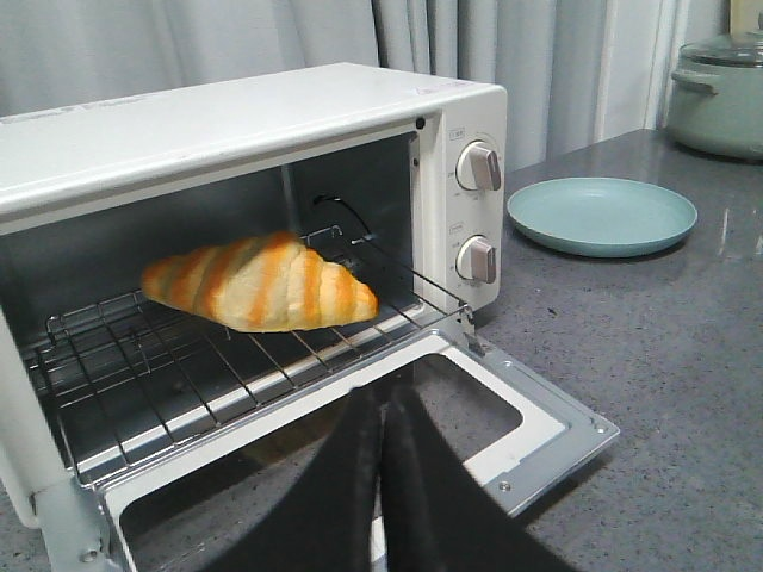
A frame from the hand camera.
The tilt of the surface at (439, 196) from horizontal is 87 deg.
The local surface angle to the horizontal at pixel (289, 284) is 46 deg.
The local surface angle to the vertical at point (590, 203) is 88 deg.
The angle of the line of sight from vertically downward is 61 deg.
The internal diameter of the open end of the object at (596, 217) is 19 cm.
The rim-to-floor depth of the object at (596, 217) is 2 cm.
